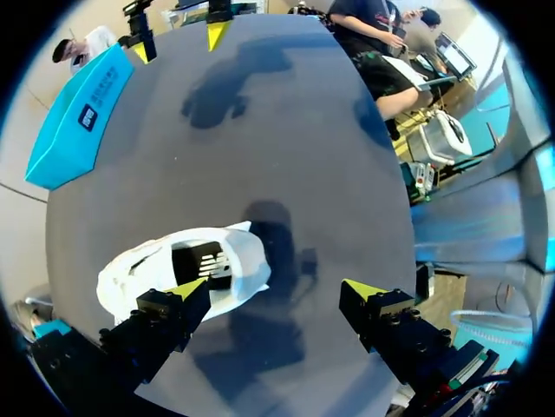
1. Quick one: how much further out is the surface at <256, 66> than the surface at <179, 135>? Report lengths in mm. Return JSON.
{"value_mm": 41}
2. Identify whichever of the surface at <373, 192> and the surface at <356, 294> lies farther from the camera. Return JSON.
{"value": "surface at <373, 192>"}
3. Kindly provide the distance between the surface at <256, 66> and the surface at <376, 138>. Report lengths in mm. Return JSON.
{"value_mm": 298}
